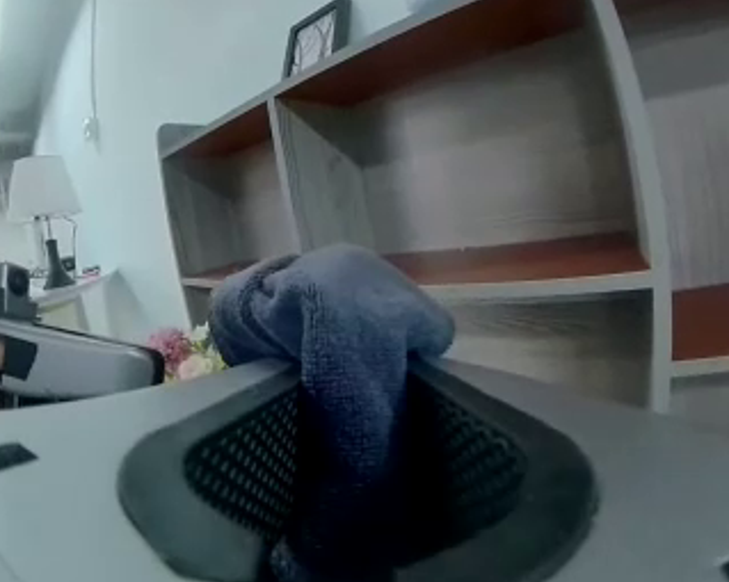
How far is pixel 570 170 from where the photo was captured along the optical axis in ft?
0.939

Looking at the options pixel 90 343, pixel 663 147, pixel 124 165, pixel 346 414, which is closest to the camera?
pixel 346 414

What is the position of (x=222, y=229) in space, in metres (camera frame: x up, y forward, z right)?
(0.104, 0.603, -0.260)

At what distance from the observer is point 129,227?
3.475ft

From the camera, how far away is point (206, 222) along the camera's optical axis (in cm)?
57.6

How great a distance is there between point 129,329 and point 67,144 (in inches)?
49.56

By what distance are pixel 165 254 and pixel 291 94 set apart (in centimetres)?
76.8

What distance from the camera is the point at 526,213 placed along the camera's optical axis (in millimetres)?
327

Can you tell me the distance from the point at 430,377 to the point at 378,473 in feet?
0.115

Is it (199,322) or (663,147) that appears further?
(199,322)

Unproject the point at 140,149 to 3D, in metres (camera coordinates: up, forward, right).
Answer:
(0.383, 0.864, -0.677)

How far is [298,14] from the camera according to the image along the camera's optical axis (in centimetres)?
40.3

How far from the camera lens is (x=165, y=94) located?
701 millimetres

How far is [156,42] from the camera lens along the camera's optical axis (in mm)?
683

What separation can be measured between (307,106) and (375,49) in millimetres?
133

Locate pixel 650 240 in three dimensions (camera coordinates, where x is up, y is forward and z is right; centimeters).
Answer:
(2.0, 17.6, 17.5)

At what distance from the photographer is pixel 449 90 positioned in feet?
1.067

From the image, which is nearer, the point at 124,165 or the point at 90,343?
the point at 90,343

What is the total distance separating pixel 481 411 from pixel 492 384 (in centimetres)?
1.0

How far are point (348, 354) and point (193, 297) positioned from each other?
0.552m

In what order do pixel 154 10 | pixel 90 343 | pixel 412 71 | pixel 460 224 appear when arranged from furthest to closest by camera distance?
pixel 154 10, pixel 460 224, pixel 412 71, pixel 90 343

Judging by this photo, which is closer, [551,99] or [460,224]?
[551,99]

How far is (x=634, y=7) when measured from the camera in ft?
0.606
